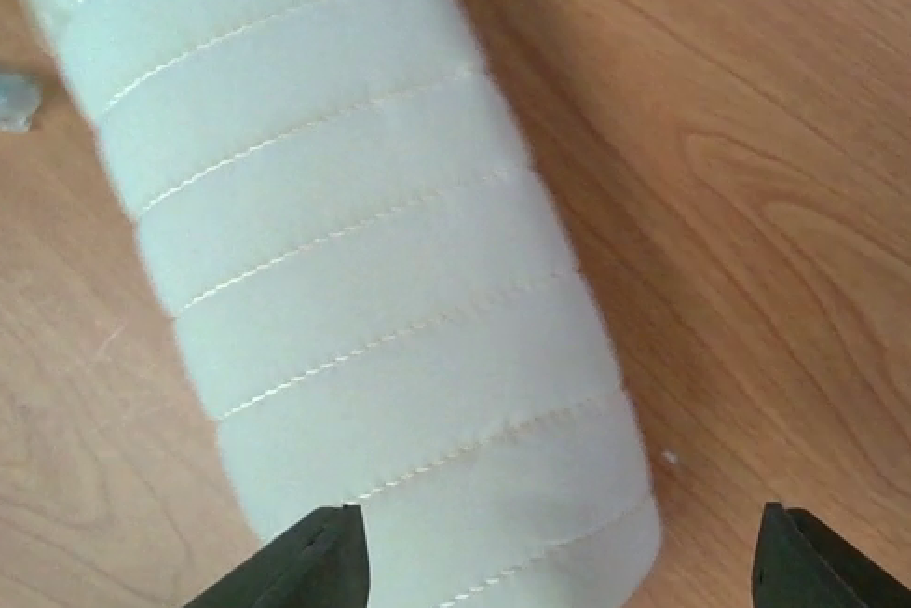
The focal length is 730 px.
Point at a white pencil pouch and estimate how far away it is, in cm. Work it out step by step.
Pixel: (354, 308)
Endpoints: (166, 310), (527, 155)
Span in pixels = √((527 - 166)² + (310 - 155)²) = 393 px
Actual span ≈ 8.4 cm
Depth = focal length × actual span / span in pixels = 730 × 8.4 / 393 = 15.6 cm
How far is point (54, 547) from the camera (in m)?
0.201
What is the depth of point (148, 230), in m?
0.154
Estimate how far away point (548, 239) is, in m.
0.161
